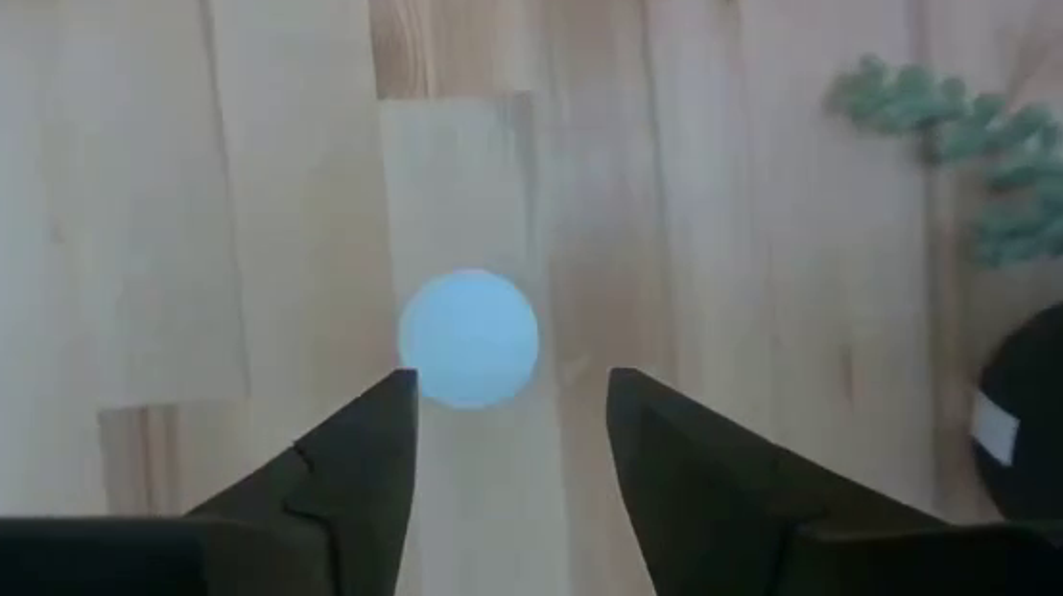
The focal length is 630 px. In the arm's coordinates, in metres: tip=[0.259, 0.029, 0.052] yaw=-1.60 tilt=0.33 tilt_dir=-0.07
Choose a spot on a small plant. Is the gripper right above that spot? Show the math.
Small plant: at (898, 102)
Going straight down, the gripper lands at: (511, 384)
Error right in the picture ~ 0.117 m
Error up in the picture ~ 0.070 m
Picture right, in the arm's axes = (cos(yaw), sin(yaw)) = (cos(-1.60), sin(-1.60)) = (-0.029, -1.000)
Picture up, in the arm's axes = (-sin(yaw), cos(yaw)) = (1.000, -0.029)
Move = error right * picture right + error up * picture up = 0.117 * (-0.029, -1.000) + 0.070 * (1.000, -0.029) = (0.067, -0.119) m
Target = tip + move = (0.259, 0.029) + (0.067, -0.119) = (0.326, -0.090) m
Distance to move = sqrt(0.067**2 + (-0.119)**2) = 0.137 m
Lined up (within 0.02 m)? 0.137 >= 0.02, so no
